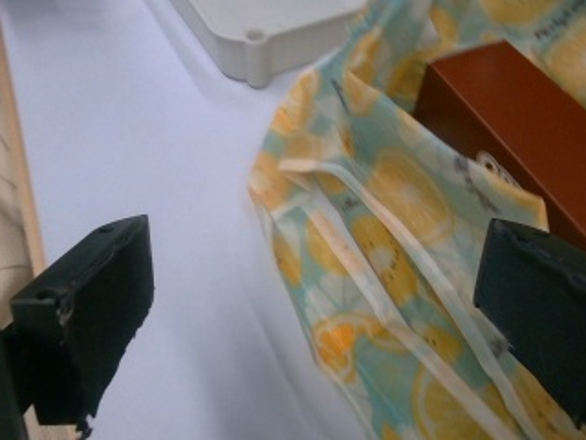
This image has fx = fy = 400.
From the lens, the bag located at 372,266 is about 18.9 centimeters away.
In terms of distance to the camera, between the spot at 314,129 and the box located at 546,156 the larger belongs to the spot at 314,129.
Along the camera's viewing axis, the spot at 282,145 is 23.6 centimeters out.
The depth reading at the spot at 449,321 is 17.2 centimeters.
